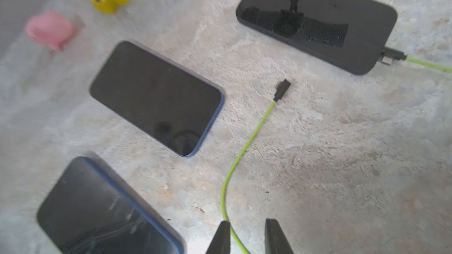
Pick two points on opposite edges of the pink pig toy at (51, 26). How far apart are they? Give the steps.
Real span ≈ 4.1 cm
Opposite edges: (42, 44), (58, 14)
Span in pixels = √((58 − 42)² + (44 − 14)²) = 34 px
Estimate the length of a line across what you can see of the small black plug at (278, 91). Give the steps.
Real span ≈ 2.1 cm
Opposite edges: (273, 99), (287, 80)
Span in pixels = √((287 − 273)² + (99 − 80)²) = 24 px
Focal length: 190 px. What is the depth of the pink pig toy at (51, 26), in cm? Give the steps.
Depth = focal length × real span / span in pixels = 190 × 4.1 / 34 = 22.9 cm
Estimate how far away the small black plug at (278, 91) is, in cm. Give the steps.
Depth = focal length × real span / span in pixels = 190 × 2.1 / 24 = 16.6 cm
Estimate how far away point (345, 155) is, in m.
0.164
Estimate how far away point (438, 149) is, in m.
0.153
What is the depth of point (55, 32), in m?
0.238
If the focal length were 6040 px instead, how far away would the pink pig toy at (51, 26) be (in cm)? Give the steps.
Depth = focal length × real span / span in pixels = 6040 × 4.1 / 34 = 728.4 cm
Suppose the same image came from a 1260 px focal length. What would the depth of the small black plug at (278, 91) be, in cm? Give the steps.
Depth = focal length × real span / span in pixels = 1260 × 2.1 / 24 = 110.2 cm
